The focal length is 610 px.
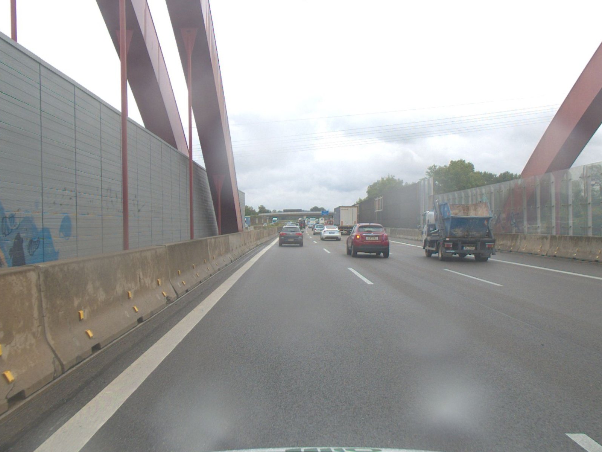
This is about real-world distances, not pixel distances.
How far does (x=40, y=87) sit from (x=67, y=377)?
816 centimetres

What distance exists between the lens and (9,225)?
1084 centimetres

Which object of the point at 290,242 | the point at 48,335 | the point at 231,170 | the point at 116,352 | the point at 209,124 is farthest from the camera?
the point at 290,242

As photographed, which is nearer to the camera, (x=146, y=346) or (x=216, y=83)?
(x=146, y=346)

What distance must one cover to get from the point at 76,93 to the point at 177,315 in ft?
22.8

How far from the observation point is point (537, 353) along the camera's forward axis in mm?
7356

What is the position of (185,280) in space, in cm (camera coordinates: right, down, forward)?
(-250, 113, 1317)

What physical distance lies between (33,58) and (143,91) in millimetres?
15938

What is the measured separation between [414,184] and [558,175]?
3969 cm

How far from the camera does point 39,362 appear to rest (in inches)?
213

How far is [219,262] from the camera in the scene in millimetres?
19265

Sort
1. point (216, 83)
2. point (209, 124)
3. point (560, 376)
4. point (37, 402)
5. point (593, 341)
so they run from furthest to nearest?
point (209, 124) → point (216, 83) → point (593, 341) → point (560, 376) → point (37, 402)

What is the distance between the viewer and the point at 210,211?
38.6 meters

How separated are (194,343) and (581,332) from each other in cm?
555

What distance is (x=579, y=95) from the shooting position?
1204 inches

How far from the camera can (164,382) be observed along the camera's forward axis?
5.91 metres

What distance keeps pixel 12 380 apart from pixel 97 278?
8.76ft

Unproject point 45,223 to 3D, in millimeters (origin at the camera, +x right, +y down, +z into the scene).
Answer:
(-5227, -37, 12421)

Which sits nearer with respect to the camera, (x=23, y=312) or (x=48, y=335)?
(x=23, y=312)

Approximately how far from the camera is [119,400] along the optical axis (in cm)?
532

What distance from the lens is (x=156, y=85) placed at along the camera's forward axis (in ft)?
89.3

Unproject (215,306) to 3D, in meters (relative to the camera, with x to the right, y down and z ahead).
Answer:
(-1.61, 1.42, 11.38)

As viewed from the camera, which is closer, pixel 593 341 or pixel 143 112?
pixel 593 341
